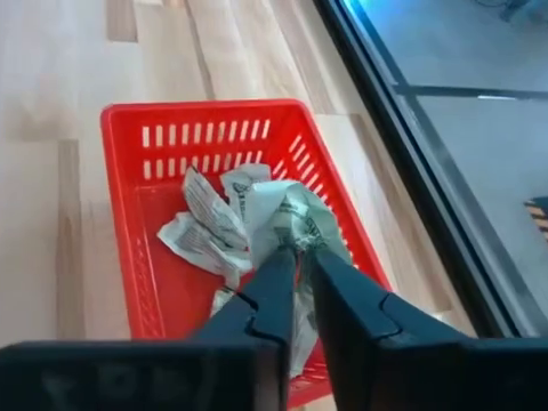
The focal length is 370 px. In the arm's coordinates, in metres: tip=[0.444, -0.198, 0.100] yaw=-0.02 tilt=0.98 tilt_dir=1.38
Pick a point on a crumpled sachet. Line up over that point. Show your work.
Crumpled sachet: at (291, 215)
Going straight down, the gripper lands at: (245, 351)
Offset right in the image ≈ -0.008 m (as if seen from straight overhead; perspective puts the point's pixel right of the landing spot)
Offset up in the image ≈ 0.010 m
Image right, in the arm's axes = (cos(yaw), sin(yaw)) = (cos(-0.02), sin(-0.02)) = (1.000, -0.020)
Image up, in the arm's axes = (-sin(yaw), cos(yaw)) = (0.020, 1.000)
Move = offset right · image right + offset up · image up = -0.008 · (1.000, -0.020) + 0.010 · (0.020, 1.000) = (-0.008, 0.010) m
Target = tip + move = (0.444, -0.198) + (-0.008, 0.010) = (0.436, -0.188) m
Length of the move = √((-0.008)² + 0.010²) = 0.013 m
Lined up before moving (within 0.02 m)? 0.013 < 0.02, so yes
